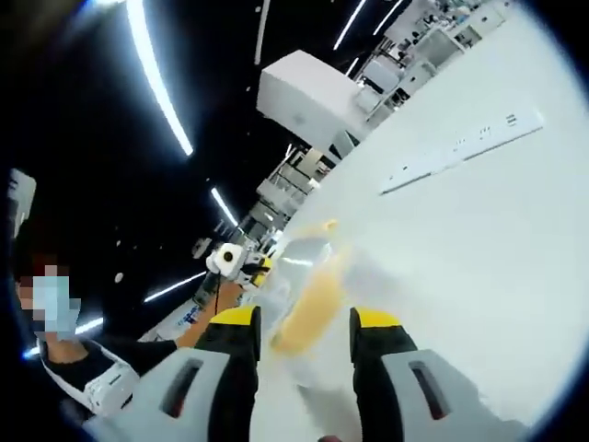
<question>Verify: point column 373, row 301 has smaller depth from the camera than point column 210, row 281. Return a boolean.</question>
<answer>True</answer>
<question>Along the camera's optical axis, how much farther is point column 441, row 183 than point column 444, row 226 (centimetres)? No need to be exact. Answer in a sentence.</question>
<answer>Point column 441, row 183 is more remote from the camera than point column 444, row 226 by 4 centimeters.</answer>
<question>Please compare point column 317, row 152 and point column 428, row 271 and say which is nearer to the camera. Answer in a sentence.</question>
<answer>Of point column 428, row 271 and point column 317, row 152, the one nearer the lens is point column 428, row 271.</answer>
<question>Give the 3D distance separating point column 444, row 226 and point column 317, row 152. Report lengths in centimetres. No need to be exact. Answer in a sentence.</question>
<answer>From point column 444, row 226 to point column 317, row 152 it is 410 centimeters.</answer>
